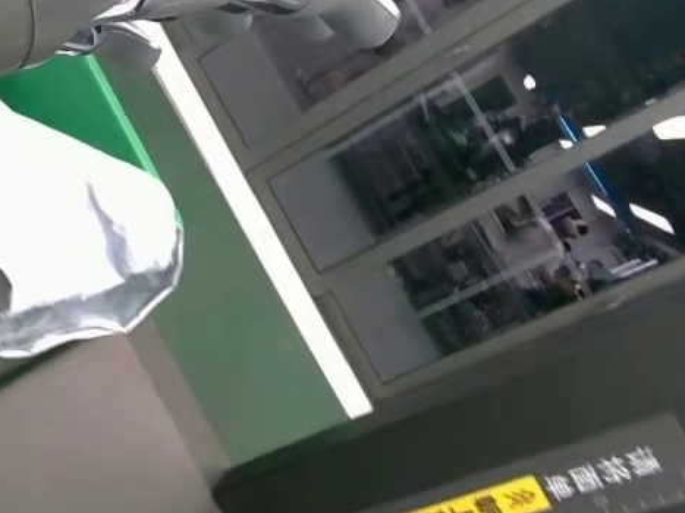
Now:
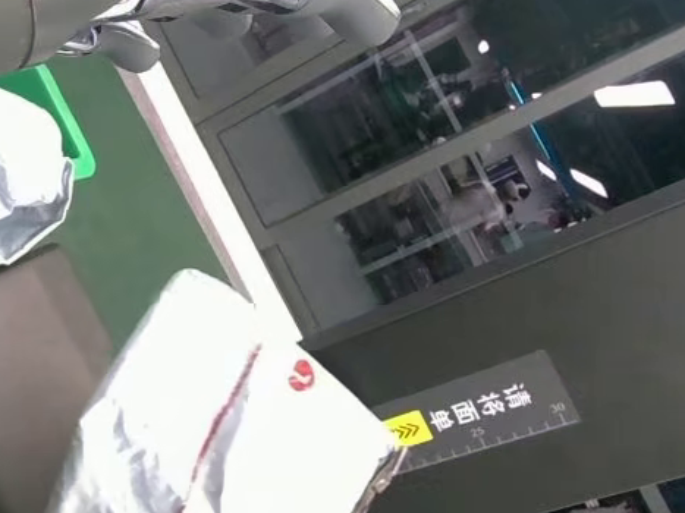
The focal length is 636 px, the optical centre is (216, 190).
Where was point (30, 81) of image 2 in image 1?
[117, 143]
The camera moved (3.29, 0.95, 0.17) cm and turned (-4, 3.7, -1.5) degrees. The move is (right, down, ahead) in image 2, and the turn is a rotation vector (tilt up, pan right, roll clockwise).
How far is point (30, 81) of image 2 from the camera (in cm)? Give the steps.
In image 1: (117, 143)
Lens distortion: small
With the camera's turn undone = (117, 143) rotated by (4, -3.7, 1.5) degrees = (75, 94)
Disparity in x = 75 - 30 = 45 px
Pixels from centre = 75 - 216 = -141 px
Depth = (focal length * move right - pixels from centre * move ahead) / disparity = (636 * 3.29 - (-141) * 0.17) / 45 = (2092.44 - (-23.97)) / 45 = 2116.41 / 45 = 47.0 cm
